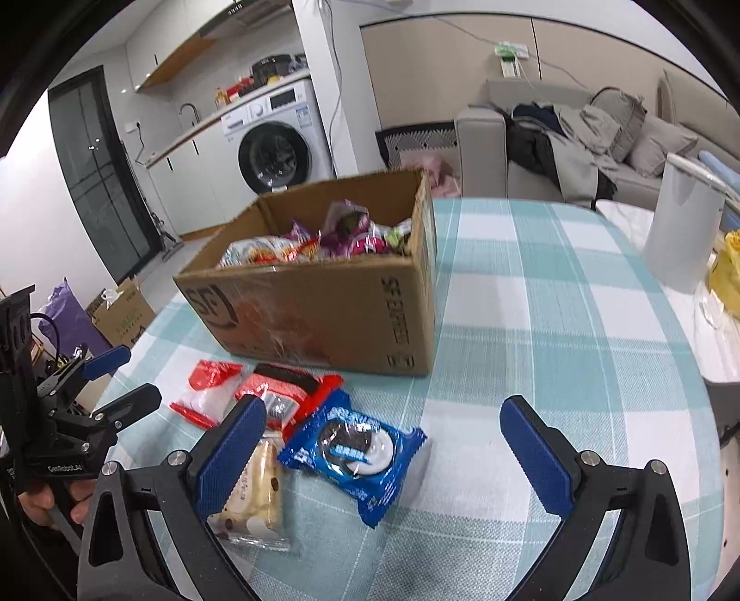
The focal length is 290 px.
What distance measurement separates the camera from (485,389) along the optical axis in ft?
0.666

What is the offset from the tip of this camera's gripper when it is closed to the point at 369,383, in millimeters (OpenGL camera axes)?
(-12, -15, -98)

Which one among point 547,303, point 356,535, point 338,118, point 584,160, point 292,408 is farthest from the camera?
point 338,118

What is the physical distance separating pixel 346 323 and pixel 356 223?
8.6 centimetres

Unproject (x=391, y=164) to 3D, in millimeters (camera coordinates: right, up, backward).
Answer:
(69, 1312, -2140)

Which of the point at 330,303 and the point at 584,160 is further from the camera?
the point at 584,160

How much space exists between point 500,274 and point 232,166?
218.6 cm

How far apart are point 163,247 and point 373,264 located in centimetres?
316.2

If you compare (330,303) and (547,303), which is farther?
(547,303)

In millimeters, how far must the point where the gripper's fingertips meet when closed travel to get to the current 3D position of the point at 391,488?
66

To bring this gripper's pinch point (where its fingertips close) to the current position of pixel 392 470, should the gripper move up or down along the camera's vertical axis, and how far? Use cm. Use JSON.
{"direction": "down", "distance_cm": 5.1}

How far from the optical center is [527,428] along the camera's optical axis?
8.3 cm

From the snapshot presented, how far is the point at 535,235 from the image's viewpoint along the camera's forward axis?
13.45 inches

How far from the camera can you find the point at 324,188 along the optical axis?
0.947ft

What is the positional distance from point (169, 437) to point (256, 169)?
6.203ft

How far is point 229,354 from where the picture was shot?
27.9 centimetres

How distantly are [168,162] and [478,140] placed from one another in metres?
2.570

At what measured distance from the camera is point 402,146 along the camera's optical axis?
200.8 cm

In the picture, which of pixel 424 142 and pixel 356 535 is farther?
pixel 424 142

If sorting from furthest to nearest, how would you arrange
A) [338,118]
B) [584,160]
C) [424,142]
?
1. [424,142]
2. [338,118]
3. [584,160]

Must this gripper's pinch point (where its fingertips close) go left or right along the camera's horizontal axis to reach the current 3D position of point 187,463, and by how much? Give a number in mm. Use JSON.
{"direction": "left", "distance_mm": 58}

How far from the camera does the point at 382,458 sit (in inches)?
5.98

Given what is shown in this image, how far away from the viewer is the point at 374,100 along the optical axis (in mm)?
1817

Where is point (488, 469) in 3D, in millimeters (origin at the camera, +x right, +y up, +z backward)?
(69, -98, -159)

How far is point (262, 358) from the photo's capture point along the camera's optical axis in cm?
25.7

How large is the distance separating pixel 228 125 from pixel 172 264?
1362 mm

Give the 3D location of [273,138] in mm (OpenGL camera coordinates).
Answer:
(-721, 1188, -1479)
